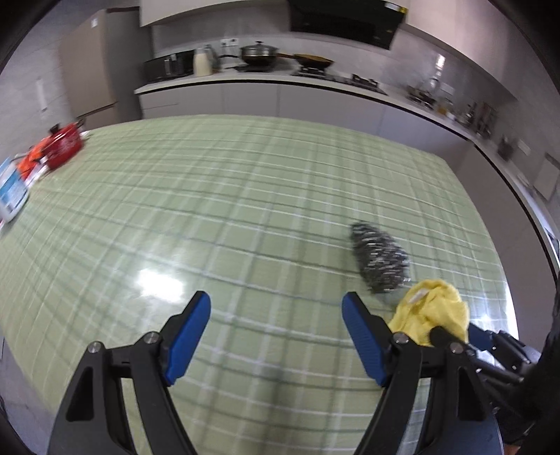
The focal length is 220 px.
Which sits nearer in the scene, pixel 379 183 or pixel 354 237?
pixel 354 237

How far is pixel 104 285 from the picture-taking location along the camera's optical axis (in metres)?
0.18

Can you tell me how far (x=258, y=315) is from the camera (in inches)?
7.06

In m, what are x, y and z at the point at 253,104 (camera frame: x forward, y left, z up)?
(1.375, 0.153, 1.016)

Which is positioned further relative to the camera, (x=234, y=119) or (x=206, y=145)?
(x=234, y=119)

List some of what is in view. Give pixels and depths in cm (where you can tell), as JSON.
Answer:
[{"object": "red pot", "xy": [65, 151]}, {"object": "blue-and-white tub", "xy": [11, 191]}, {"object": "kitchen counter", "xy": [315, 82], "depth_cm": 117.6}]

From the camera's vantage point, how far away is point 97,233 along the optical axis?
22.7 cm

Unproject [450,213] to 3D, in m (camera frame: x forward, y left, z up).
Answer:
(0.278, -0.310, 0.045)

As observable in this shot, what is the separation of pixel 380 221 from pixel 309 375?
205 mm

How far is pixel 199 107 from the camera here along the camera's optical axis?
4.730 ft

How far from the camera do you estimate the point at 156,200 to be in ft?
0.87

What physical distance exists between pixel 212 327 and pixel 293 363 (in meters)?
0.08

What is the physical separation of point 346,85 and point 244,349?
1.61m

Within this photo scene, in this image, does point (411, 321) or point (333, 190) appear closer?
point (411, 321)

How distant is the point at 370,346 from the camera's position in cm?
7.6

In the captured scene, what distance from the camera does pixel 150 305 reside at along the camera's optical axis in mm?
177

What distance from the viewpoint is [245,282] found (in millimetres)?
199

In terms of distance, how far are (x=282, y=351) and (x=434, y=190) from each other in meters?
0.38
